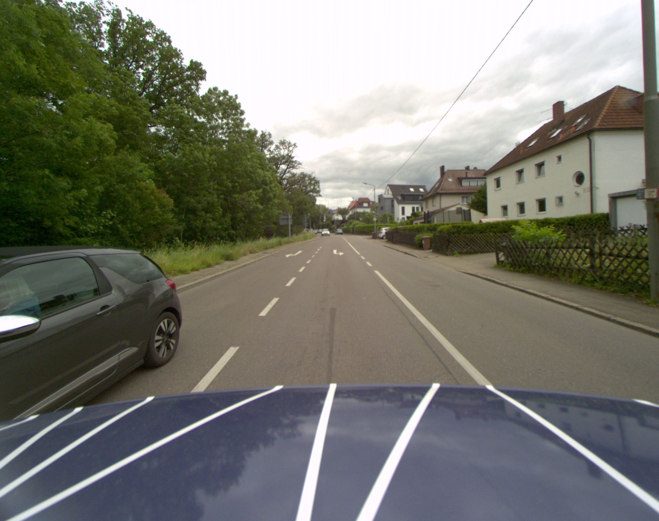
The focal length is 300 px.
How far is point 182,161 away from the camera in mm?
20613

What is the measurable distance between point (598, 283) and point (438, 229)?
1502 centimetres

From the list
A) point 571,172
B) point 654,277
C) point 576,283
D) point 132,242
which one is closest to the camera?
point 654,277

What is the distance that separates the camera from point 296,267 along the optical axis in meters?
13.9

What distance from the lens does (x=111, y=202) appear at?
14.7m

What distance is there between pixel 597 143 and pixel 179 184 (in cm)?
2731

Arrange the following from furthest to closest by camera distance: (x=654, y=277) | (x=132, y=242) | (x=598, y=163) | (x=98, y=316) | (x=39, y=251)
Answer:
(x=598, y=163) → (x=132, y=242) → (x=39, y=251) → (x=654, y=277) → (x=98, y=316)

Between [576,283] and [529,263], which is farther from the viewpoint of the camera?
[529,263]

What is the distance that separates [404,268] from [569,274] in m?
5.81

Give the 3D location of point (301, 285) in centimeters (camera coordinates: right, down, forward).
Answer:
(-84, 71, 945)

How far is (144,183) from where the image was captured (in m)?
16.2

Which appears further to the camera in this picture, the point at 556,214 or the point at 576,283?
the point at 556,214

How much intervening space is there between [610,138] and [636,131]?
129cm

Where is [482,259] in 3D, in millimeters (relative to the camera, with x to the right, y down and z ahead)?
(7271, -98, 14358)

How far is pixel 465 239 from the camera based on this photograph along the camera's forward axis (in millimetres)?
15790

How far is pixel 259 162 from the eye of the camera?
27729 millimetres

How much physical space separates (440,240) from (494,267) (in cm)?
552

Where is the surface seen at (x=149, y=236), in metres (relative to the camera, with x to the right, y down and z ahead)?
(-9.91, -1.37, 16.89)

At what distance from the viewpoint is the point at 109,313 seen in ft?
9.72

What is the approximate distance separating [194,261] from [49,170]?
594cm

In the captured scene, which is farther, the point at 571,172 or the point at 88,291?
the point at 571,172

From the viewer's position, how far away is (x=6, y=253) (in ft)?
34.2

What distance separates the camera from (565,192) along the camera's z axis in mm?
20586
